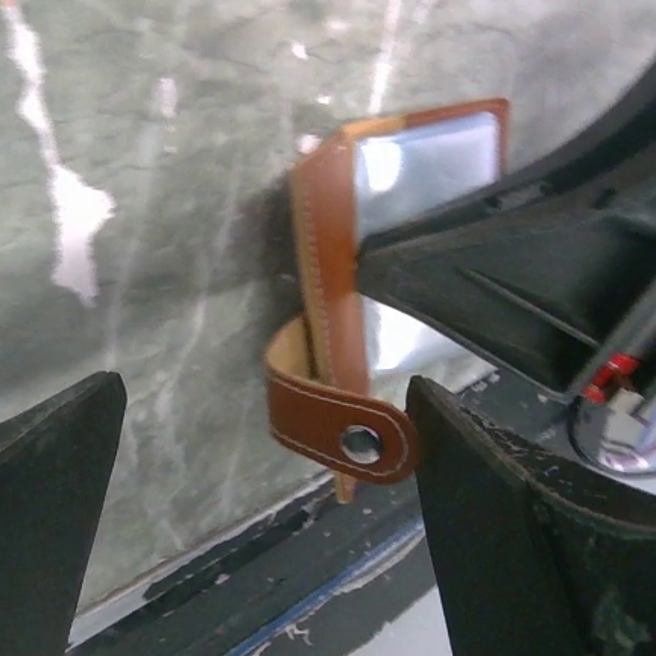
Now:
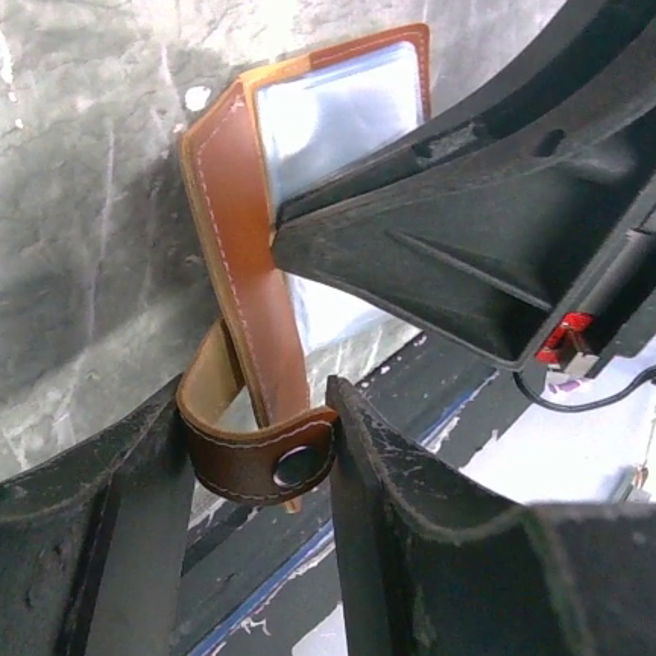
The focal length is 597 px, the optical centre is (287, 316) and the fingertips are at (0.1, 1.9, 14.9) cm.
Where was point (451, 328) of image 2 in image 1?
[507, 358]
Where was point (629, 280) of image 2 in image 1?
out of view
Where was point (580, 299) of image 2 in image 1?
[628, 342]
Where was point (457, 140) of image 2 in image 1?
[524, 195]
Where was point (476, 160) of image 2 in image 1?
[538, 209]
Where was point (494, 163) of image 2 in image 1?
[554, 212]
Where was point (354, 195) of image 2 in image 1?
[430, 233]
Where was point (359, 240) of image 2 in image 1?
[430, 273]
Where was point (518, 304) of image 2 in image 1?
[569, 340]
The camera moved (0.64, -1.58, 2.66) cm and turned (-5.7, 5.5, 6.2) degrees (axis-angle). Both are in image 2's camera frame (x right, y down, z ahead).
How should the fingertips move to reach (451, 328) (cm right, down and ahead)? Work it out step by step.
Match in image 1: (507, 358)
Lens distortion: small
With the camera's turn undone = (507, 358) rotated by (5.7, -5.5, -6.2) degrees = (444, 278)
Parallax in y = 278 - 328 = -50 px
Pixels from centre = 278 - 316 = -38 px
Depth = (focal length * move down - pixels from centre * move ahead) / parallax = (597 * (-1.58) - (-38) * 2.66) / (-50) = (-943.26 - (-101.08)) / (-50) = -842.18 / (-50) = 16.8 cm
Right of the camera = (x - centre x) * depth / focal length = (451 - 287) * 16.8 / 597 = 4.6 cm
Down from the camera = (y - centre y) * depth / focal length = (328 - 316) * 16.8 / 597 = 0.3 cm
From the fingertips = (right, down, depth) - fingertips = (4.6, 0.3, 16.8) - (0.1, 1.9, 14.9) = (4.5, -1.6, 1.9) cm
Between the fingers? no
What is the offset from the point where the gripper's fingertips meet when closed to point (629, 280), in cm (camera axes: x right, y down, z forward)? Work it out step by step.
Match in image 1: out of view, so can't triangulate
Depth by eye ≈ 15.5 cm
Right of the camera = (x - centre x) * depth / focal length = (629 - 287) * 15.5 / 597 = 8.9 cm
Down from the camera = (y - centre y) * depth / focal length = (280 - 316) * 15.5 / 597 = -0.9 cm
From the fingertips = (right, down, depth) - fingertips = (8.9, -0.9, 15.5) - (0.1, 1.9, 14.9) = (8.8, -2.8, 0.6) cm
Between the fingers? no
